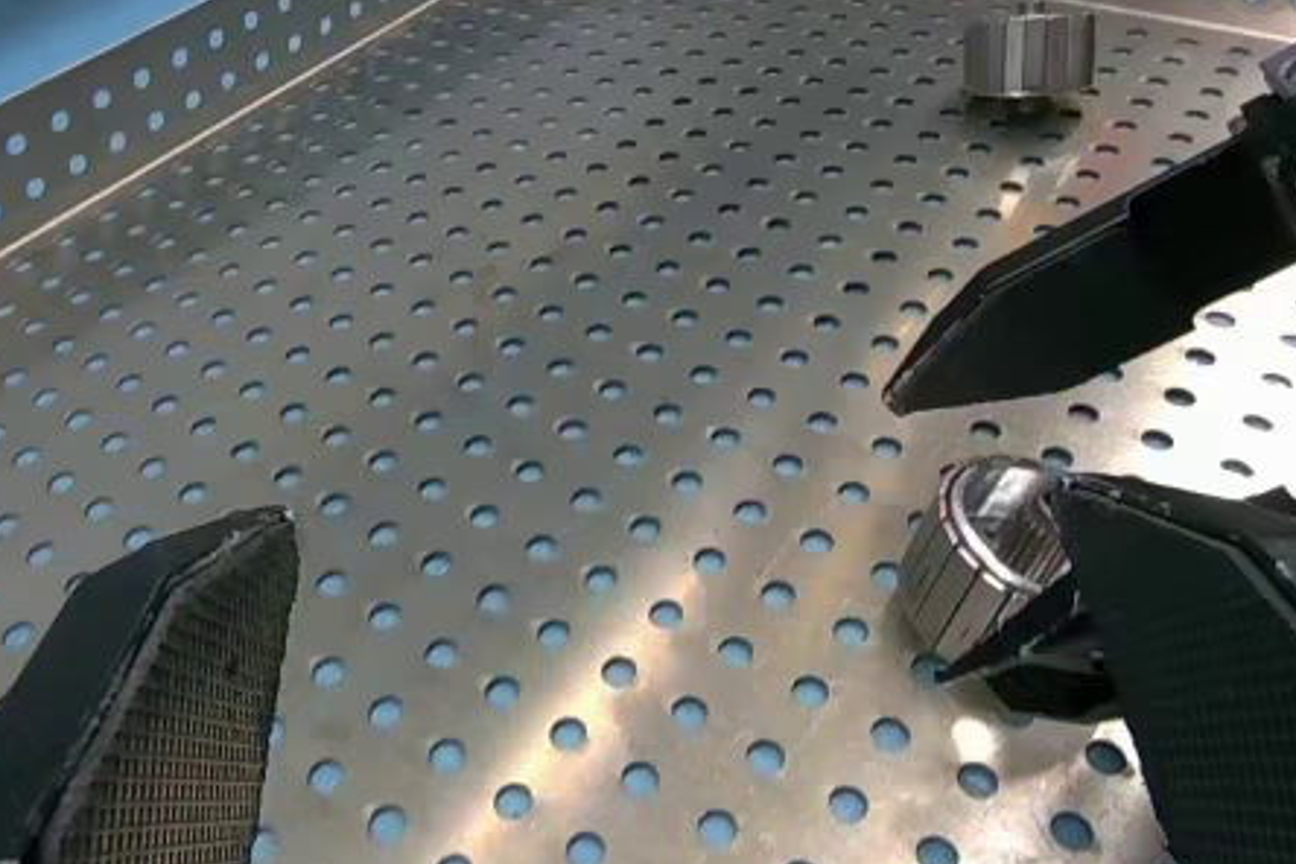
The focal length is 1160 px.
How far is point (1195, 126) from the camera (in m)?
0.327
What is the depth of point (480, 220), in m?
0.325
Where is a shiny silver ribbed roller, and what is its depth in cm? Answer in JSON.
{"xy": [985, 553], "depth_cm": 19.3}
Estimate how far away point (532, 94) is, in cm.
37.6
